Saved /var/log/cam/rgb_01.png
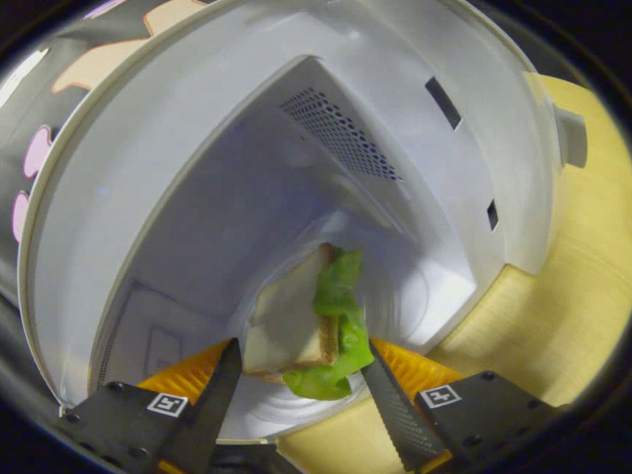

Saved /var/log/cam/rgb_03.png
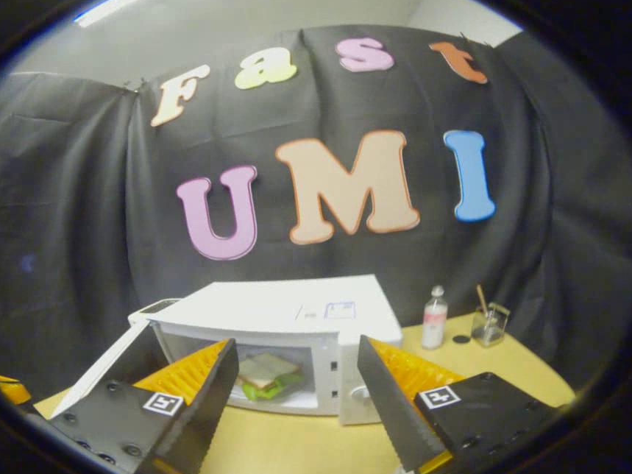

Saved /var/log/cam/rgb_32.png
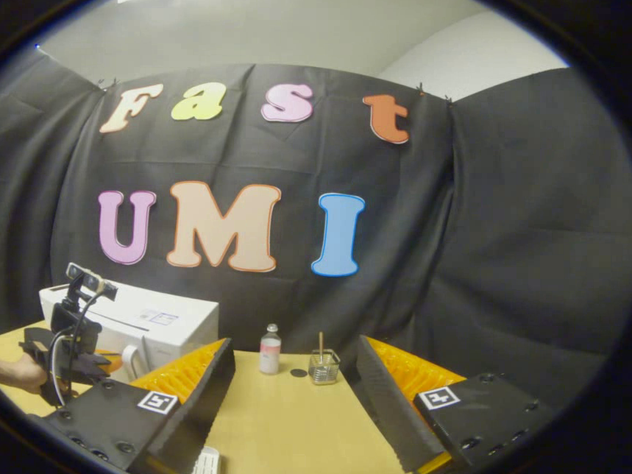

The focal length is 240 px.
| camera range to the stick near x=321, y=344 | 692mm |
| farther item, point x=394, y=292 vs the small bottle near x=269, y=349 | point x=394, y=292 |
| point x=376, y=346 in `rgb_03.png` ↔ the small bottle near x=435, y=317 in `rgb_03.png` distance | 676mm |
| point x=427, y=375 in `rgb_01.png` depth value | 85mm |
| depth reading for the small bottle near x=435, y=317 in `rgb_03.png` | 658mm |
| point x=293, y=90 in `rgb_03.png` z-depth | 751mm |
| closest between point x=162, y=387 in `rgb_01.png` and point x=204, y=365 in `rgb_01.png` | point x=162, y=387 in `rgb_01.png` |
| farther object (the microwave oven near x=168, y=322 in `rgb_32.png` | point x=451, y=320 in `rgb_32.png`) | point x=451, y=320 in `rgb_32.png` |
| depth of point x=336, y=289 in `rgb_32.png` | 816mm |
